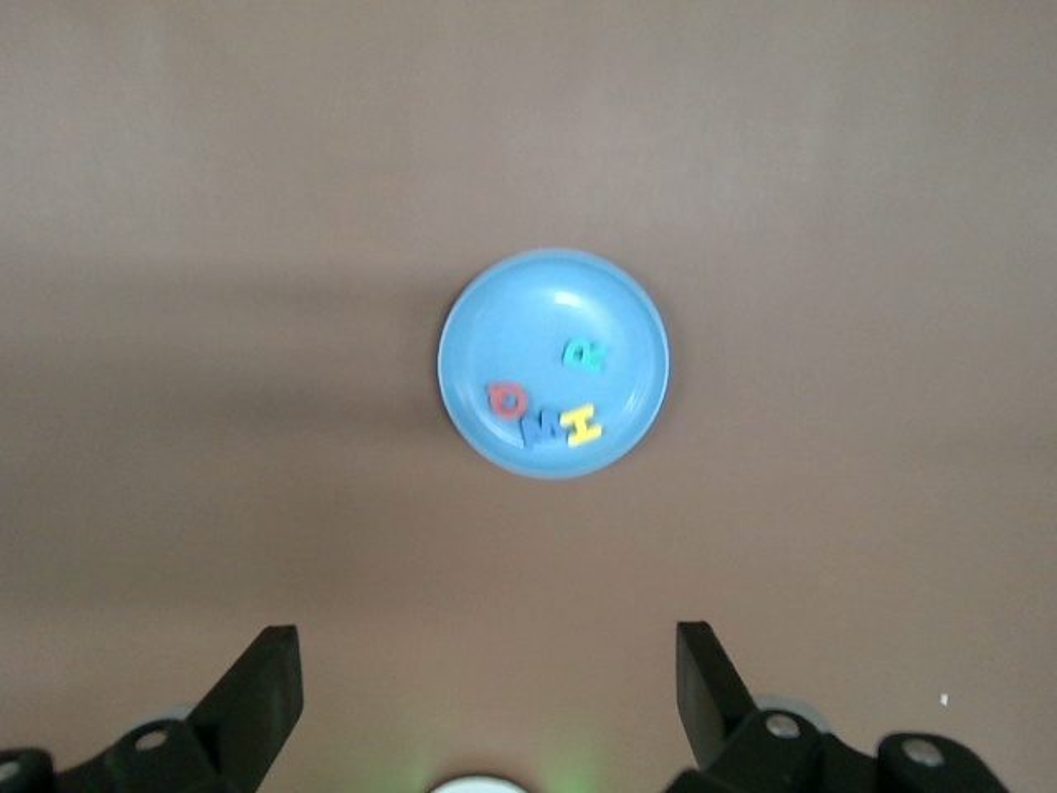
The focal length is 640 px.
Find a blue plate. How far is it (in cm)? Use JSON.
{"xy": [552, 362], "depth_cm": 56.8}
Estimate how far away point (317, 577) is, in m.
0.63
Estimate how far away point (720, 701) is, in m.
0.11
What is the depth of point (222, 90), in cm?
51.5
